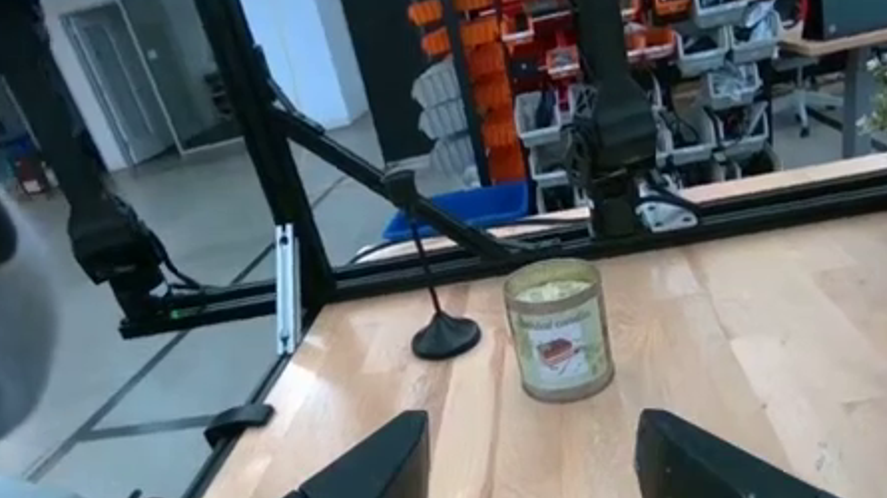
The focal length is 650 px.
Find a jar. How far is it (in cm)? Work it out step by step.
Location: (559, 331)
Opposite edges: (548, 262), (571, 401)
Size in the image = sqrt((571 - 548)**2 + (401 - 262)**2) = 141 px
Physical size ~ 11.1 cm
Distance from the camera = focal length * physical size / size in the image = 650 * 11.1 / 141 = 51.2 cm
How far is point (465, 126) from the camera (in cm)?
267.9
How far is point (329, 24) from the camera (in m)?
4.292
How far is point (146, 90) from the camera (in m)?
4.498
